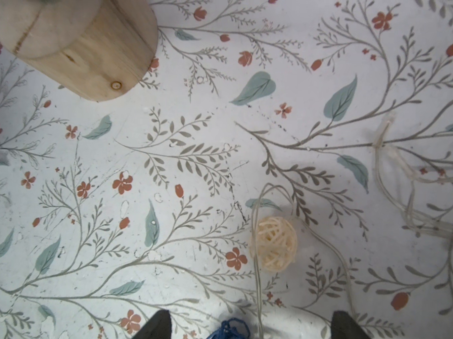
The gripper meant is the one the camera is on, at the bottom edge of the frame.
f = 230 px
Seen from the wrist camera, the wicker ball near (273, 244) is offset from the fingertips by 1.3 cm to the right.
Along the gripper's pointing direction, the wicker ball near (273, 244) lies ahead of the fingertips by 5.4 cm.
